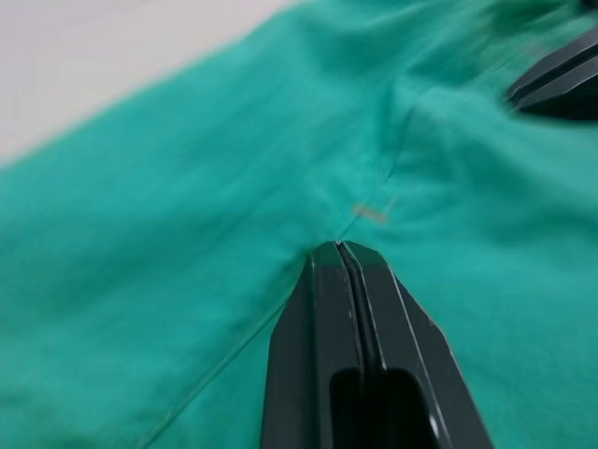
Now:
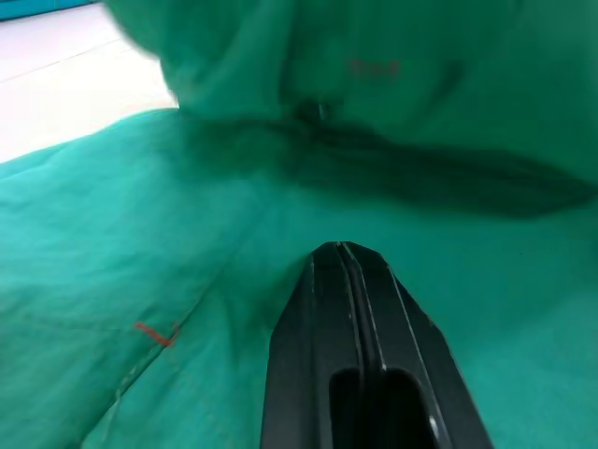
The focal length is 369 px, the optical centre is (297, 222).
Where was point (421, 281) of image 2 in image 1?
[502, 186]
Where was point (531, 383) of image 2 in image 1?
[589, 274]
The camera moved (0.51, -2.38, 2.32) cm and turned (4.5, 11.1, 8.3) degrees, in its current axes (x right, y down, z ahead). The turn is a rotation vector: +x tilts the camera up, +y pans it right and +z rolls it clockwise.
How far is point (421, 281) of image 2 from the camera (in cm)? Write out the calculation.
In image 1: (502, 186)
Lens distortion: small
With the camera's turn undone = (502, 186) rotated by (-4.5, -11.1, -8.3) degrees = (411, 195)
Parallax in y = 195 - 281 = -86 px
Pixels from centre = 195 - 222 = -27 px
Depth = (focal length * move down - pixels from centre * move ahead) / parallax = (369 * (-2.38) - (-27) * 2.32) / (-86) = (-878.22 - (-62.64)) / (-86) = -815.58 / (-86) = 9.5 cm
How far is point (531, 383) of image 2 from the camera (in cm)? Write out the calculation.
In image 1: (589, 274)
Lens distortion: too large to triangulate
Estimated depth: about 7.9 cm
